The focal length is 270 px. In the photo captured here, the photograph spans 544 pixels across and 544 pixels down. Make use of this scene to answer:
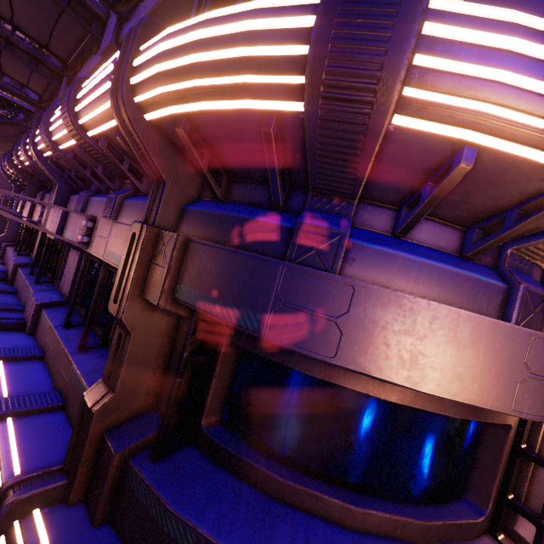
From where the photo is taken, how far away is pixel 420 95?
1.56 metres

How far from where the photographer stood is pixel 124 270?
9.80 ft

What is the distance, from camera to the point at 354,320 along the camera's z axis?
80.9 inches

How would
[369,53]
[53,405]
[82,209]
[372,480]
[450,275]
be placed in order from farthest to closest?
[82,209] → [53,405] → [372,480] → [450,275] → [369,53]

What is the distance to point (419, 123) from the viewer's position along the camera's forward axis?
167 cm

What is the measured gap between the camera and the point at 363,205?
2479 millimetres

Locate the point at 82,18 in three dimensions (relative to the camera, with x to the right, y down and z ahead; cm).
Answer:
(-488, -652, 698)

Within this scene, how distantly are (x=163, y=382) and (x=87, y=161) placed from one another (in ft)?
12.0

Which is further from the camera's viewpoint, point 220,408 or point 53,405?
point 53,405

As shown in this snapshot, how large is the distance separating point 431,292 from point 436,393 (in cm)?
78

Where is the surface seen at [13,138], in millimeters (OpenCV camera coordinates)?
(-18511, -9514, 19453)

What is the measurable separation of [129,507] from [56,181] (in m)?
6.70

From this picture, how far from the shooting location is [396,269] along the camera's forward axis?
7.48 ft

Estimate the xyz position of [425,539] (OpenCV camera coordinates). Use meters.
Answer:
(1.45, 2.53, 2.57)

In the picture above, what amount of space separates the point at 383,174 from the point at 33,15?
11.1 metres

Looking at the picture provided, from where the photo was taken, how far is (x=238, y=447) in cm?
287

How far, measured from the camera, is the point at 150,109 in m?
2.55

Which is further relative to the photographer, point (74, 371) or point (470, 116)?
point (74, 371)

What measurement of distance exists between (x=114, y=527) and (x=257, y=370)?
2.04 m

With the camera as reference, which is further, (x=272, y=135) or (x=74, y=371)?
(x=74, y=371)

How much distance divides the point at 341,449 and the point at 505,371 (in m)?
1.62

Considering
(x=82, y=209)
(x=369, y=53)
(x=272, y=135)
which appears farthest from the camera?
(x=82, y=209)

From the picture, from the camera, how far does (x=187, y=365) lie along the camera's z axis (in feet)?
9.22
